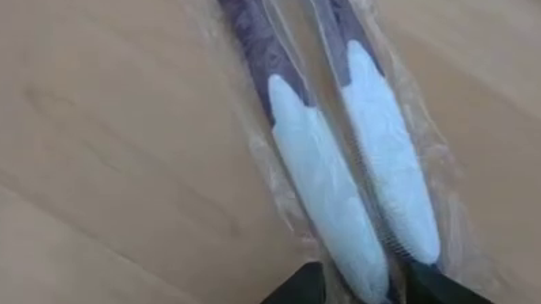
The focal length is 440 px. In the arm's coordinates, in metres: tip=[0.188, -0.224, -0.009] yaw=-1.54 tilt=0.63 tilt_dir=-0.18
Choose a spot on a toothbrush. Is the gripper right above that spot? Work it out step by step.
Toothbrush: at (385, 143)
Spot straight below the gripper: (361, 279)
Error right in the image ≈ 0.003 m
Error up in the image ≈ 0.031 m
Image right, in the arm's axes = (cos(yaw), sin(yaw)) = (cos(-1.54), sin(-1.54)) = (0.031, -1.000)
Image up, in the arm's axes = (-sin(yaw), cos(yaw)) = (1.000, 0.031)
Move = error right * image right + error up * image up = 0.003 * (0.031, -1.000) + 0.031 * (1.000, 0.031) = (0.031, -0.002) m
New position = tip + move = (0.188, -0.224) + (0.031, -0.002) = (0.219, -0.226) m
Length of the move = sqrt(0.031^2 + (-0.002)^2) = 0.031 m
Lined up (within 0.02 m)? 0.031 >= 0.02, so no
